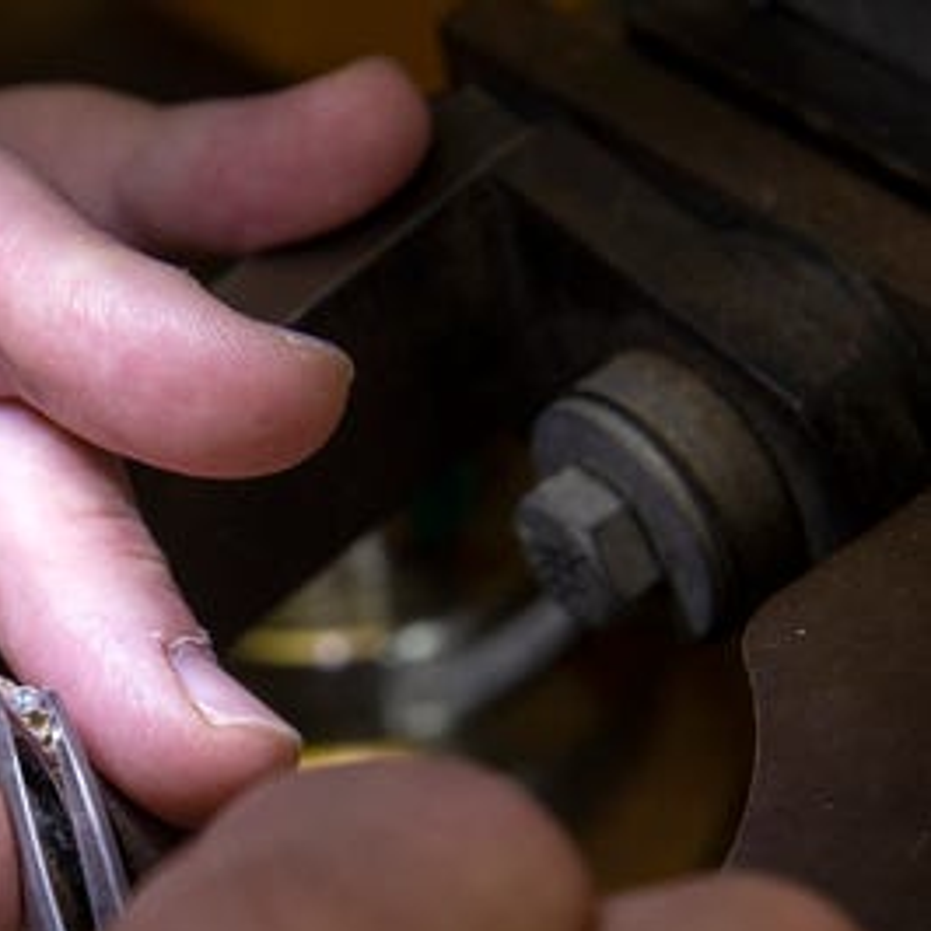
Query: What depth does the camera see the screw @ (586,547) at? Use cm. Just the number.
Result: 32.3
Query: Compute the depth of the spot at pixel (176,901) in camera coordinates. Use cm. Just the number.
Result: 22.6
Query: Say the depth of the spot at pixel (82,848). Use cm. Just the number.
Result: 28.6
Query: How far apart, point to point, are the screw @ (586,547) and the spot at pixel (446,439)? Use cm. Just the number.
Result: 2.7
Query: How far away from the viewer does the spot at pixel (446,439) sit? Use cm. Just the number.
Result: 34.6
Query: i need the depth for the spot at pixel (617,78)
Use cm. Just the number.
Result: 34.5
